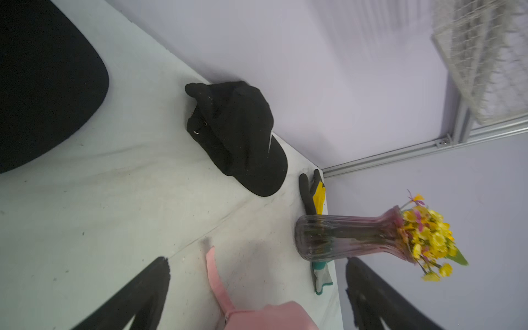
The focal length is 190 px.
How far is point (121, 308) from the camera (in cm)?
6.4
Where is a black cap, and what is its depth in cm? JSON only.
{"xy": [230, 123], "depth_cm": 24.9}
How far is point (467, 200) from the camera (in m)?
0.50
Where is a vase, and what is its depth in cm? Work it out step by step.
Location: (330, 237)
Opposite edges: (296, 245), (400, 234)
Size in the image = √((400 − 296)² + (245 − 234)²) = 105 px
Actual size ≈ 20.8 cm
Distance from the camera = focal length × actual size ÷ size in the image = 190 × 20.8 ÷ 105 = 37.6 cm
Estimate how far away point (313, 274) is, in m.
0.47
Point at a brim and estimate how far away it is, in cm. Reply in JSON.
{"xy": [263, 181], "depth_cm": 36.8}
